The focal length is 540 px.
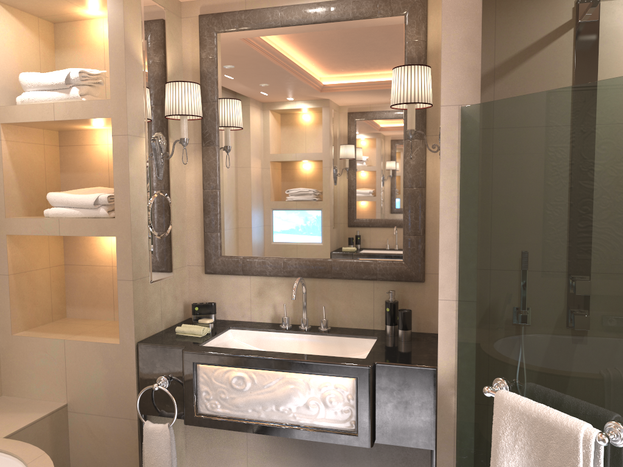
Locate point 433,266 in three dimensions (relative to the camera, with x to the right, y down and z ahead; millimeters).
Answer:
(569, 152, 2518)

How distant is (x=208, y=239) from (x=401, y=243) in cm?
99

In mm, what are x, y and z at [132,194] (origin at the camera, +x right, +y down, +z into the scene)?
(-790, -171, 2387)

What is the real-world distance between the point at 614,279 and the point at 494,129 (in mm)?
1360

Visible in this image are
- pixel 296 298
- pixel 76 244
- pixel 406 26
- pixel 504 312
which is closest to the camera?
pixel 406 26

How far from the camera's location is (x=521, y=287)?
3752 millimetres

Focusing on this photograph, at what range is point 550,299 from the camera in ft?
12.3

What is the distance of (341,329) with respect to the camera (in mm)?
2623

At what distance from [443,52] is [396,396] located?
1277 millimetres

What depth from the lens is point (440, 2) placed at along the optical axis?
7.93ft

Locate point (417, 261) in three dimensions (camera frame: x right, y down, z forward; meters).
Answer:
(0.49, 0.13, 2.50)

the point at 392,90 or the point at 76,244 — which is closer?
the point at 392,90

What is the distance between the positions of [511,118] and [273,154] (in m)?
2.26

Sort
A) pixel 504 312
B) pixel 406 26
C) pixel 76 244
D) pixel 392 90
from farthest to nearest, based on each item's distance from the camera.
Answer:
pixel 504 312 → pixel 76 244 → pixel 406 26 → pixel 392 90

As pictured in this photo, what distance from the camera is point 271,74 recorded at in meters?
2.64

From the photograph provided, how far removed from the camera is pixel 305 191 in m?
2.64

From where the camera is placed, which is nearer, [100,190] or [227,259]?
[100,190]

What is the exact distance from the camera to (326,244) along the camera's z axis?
2633mm

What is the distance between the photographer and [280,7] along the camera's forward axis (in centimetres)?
259

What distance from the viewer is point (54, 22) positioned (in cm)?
283

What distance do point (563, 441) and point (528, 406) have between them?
123mm

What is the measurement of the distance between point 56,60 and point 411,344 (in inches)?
91.5
